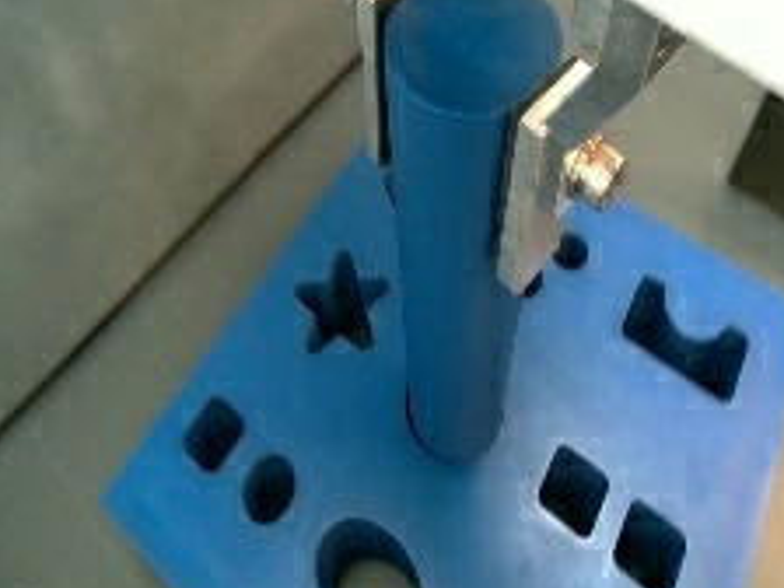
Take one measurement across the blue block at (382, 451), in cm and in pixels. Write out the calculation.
True span ≈ 24.2 cm
Endpoints: (175, 398), (755, 547)
Span in pixels = sqrt((755 - 175)^2 + (547 - 398)^2) = 599 px
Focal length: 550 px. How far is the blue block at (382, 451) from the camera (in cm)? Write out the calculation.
Depth = focal length * true span / span in pixels = 550 * 24.2 / 599 = 22.2 cm
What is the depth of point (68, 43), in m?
0.30
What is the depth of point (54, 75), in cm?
29.6
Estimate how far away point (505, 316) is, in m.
0.16
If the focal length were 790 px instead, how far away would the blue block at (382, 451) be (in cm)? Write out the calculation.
Depth = focal length * true span / span in pixels = 790 * 24.2 / 599 = 31.9 cm
